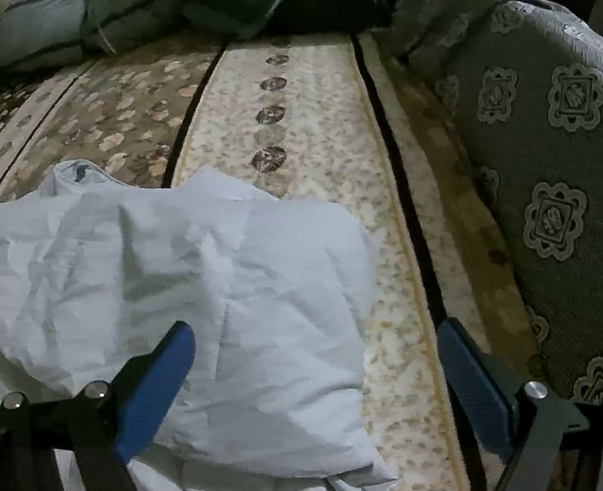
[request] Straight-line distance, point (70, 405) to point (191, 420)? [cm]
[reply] Approximately 11.0 cm
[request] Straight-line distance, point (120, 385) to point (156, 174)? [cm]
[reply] Approximately 38.8 cm
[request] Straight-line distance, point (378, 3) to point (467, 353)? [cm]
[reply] Approximately 75.6 cm
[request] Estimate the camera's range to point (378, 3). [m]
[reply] Approximately 0.573 m
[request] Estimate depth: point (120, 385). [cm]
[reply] Approximately 7.6 cm
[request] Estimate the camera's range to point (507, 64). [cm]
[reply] Approximately 29.2 cm
